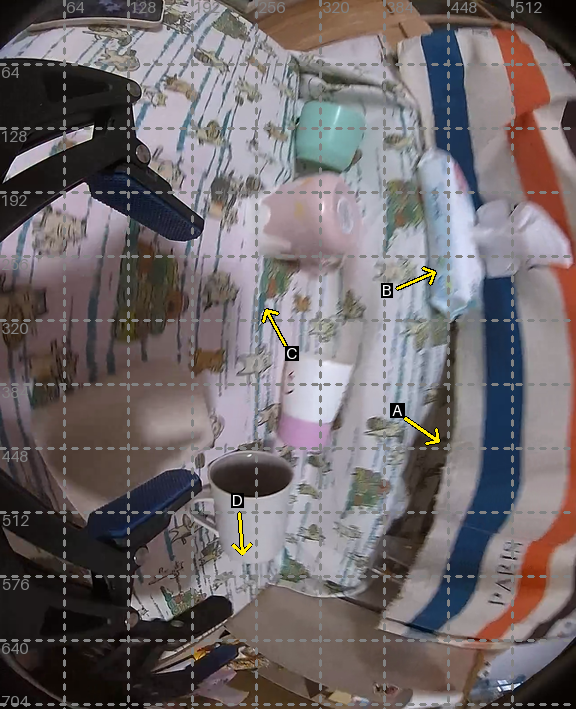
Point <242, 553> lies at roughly 23 cm from the camera.
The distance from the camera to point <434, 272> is 27 cm.
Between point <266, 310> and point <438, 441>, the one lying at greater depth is point <438, 441>.
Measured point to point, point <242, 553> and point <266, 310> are 27 cm apart.
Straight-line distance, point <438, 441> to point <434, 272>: 32 cm.
